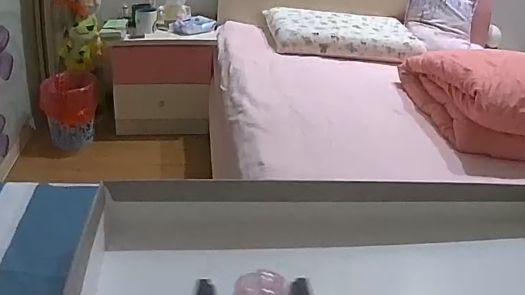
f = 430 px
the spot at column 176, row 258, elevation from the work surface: 0.0 cm
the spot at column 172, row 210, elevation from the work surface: 1.8 cm
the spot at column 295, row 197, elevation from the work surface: 2.4 cm
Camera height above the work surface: 17.3 cm
